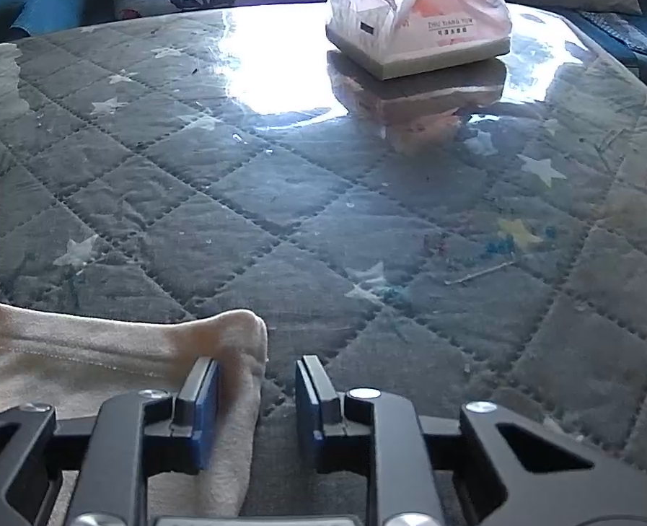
Determine the distance from the surface at (370, 161) to the tissue pack located at (417, 27). Answer in meters. Tell me briefly.
Somewhere around 0.123 m.

Determine the distance from the table located at (327, 211) to the surface at (520, 157). Answer in meters. Tell me briefly.
Somewhere around 0.117 m.

Determine the distance from the surface at (53, 275) to the surface at (413, 240). Answer in meters. Tell me briefly.
Somewhere around 0.156 m.

Determine the distance from the surface at (430, 42) to the surface at (350, 69). Answer in meters. Tell me briefly.
Somewhere around 0.059 m.

